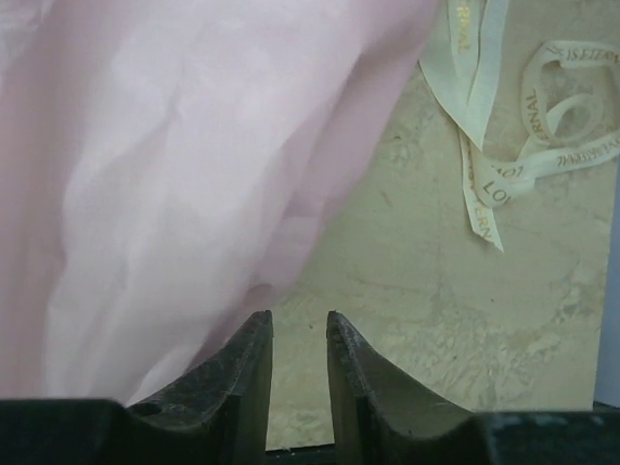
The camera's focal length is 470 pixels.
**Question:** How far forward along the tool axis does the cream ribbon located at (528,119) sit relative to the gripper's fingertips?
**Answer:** 298 millimetres

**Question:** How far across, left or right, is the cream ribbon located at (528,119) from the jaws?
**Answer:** right: 203 millimetres

